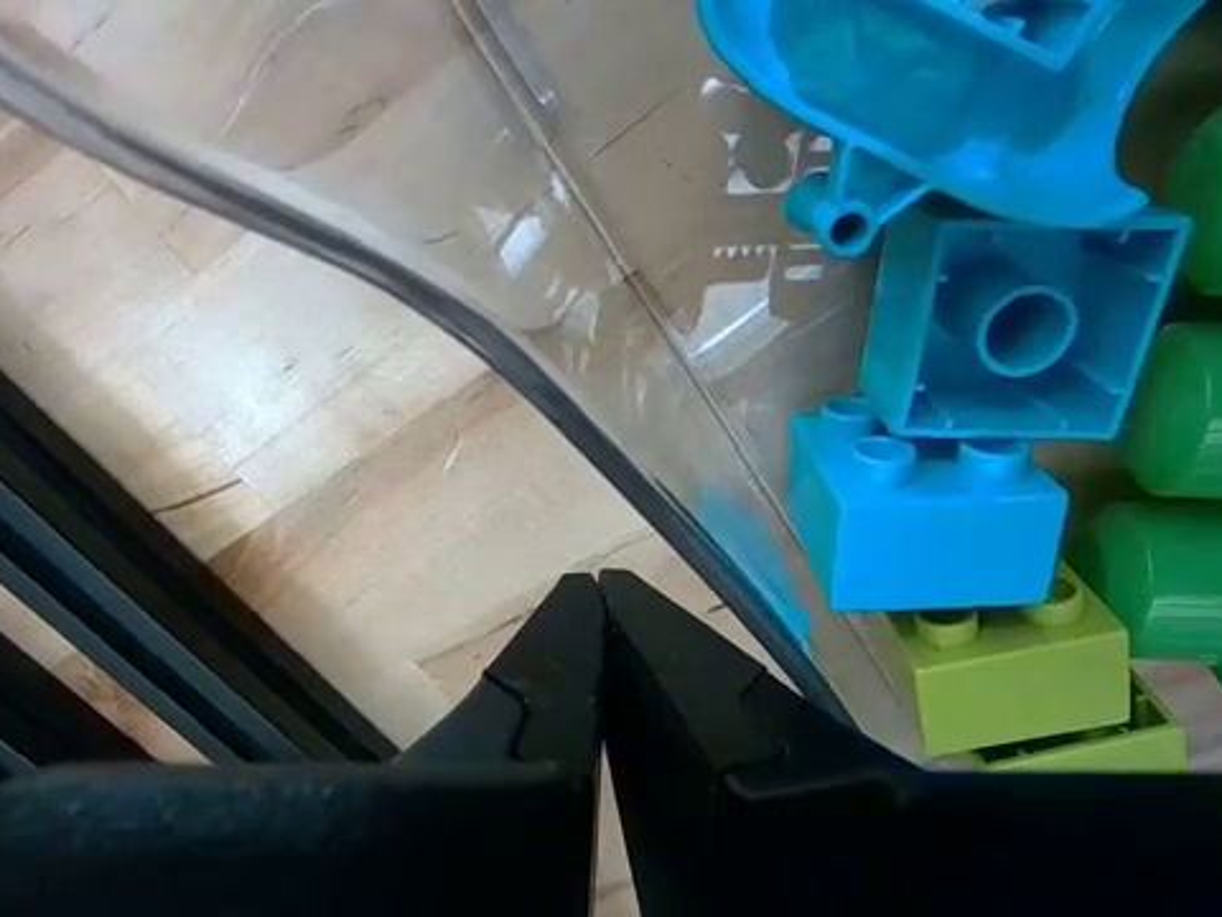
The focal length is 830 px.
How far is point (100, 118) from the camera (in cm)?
12.8
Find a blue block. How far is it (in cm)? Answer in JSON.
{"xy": [927, 518], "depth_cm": 11.9}
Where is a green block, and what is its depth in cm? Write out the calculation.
Location: (1019, 673)
Edges: (916, 697), (1126, 635)
Size in pixels = √((1126 − 916)² + (697 − 635)²) = 219 px
Physical size ≈ 3.2 cm
Distance from the camera = focal length × physical size / size in pixels = 830 × 3.2 / 219 = 12.1 cm
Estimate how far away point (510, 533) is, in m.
0.160
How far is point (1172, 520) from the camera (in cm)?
12.8
